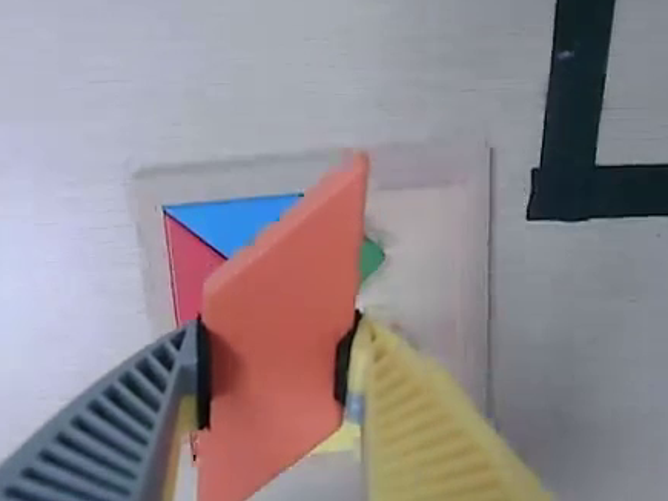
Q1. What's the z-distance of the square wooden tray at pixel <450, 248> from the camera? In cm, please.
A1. The square wooden tray at pixel <450, 248> sits about 24.9 cm away.

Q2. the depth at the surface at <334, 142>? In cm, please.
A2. The camera is 23.3 cm from the surface at <334, 142>.

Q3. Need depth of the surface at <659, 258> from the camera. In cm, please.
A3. It's about 26.0 cm away.

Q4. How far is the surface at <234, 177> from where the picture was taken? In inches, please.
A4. It's about 9.2 in away.

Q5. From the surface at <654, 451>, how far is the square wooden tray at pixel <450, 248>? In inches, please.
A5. Somewhere around 4.8 in.

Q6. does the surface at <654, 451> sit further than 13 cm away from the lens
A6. Yes.

